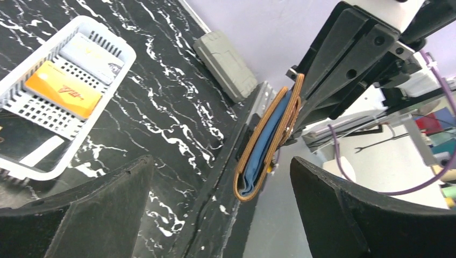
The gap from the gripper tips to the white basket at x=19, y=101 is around 0.320 metres.
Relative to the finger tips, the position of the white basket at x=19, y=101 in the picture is higher.
